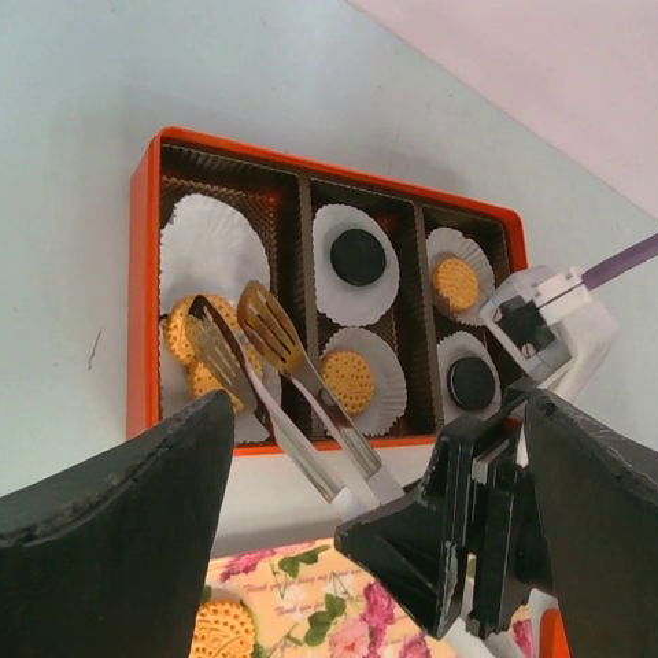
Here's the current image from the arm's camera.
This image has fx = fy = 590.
distance camera to the orange box near <217, 156>: 39.2 centimeters
fingertip-to-golden cookie near <346, 373> lateral offset: left by 2.6 centimeters
jaw tips to the golden cookie near <346, 373> forward along the gripper's pointing direction: 17.3 centimeters
the orange box near <217, 156> lateral side vs the fingertips: left
